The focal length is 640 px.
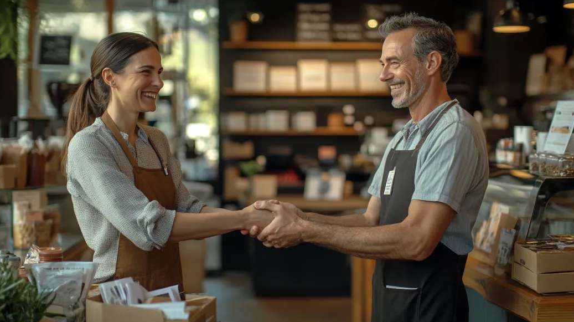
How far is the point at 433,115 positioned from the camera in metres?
2.36

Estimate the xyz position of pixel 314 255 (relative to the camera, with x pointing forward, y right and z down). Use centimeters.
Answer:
(659, 28, 97)

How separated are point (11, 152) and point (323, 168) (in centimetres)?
483

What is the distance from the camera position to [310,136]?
26.0ft

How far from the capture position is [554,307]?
223 cm

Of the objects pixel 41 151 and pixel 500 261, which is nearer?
pixel 500 261

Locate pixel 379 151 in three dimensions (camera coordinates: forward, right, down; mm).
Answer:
(6720, 972, -105)

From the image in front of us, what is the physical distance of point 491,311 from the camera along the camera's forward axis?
9.19 feet

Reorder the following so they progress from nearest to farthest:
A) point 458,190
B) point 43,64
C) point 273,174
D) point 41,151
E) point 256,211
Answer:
point 458,190 → point 256,211 → point 41,151 → point 43,64 → point 273,174

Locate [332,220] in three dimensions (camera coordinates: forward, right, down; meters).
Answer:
(2.74, 0.20, 0.26)

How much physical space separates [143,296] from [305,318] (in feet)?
13.5

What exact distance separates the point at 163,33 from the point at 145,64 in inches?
178

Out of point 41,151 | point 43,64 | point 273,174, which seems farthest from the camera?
point 273,174

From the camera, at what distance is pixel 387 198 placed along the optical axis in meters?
2.43

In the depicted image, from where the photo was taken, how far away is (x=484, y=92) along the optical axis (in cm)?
781

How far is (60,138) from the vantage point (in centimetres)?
415

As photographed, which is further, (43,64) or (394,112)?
(394,112)

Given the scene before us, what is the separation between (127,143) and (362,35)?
19.5ft

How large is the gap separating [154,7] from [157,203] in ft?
21.3

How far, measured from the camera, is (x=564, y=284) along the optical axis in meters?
2.29

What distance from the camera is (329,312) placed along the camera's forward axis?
19.8ft

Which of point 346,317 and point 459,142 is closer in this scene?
point 459,142

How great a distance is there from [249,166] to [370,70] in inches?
73.6
